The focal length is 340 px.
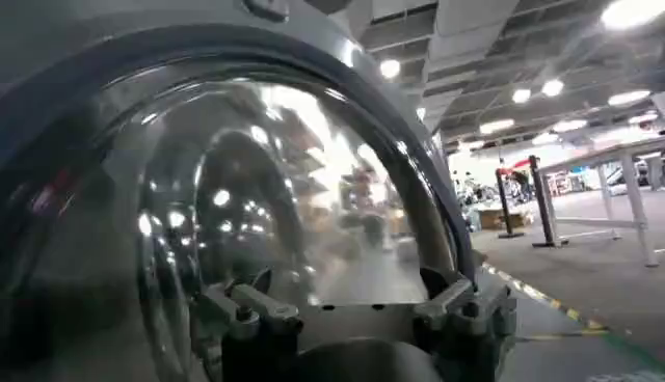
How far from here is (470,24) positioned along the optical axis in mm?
5265
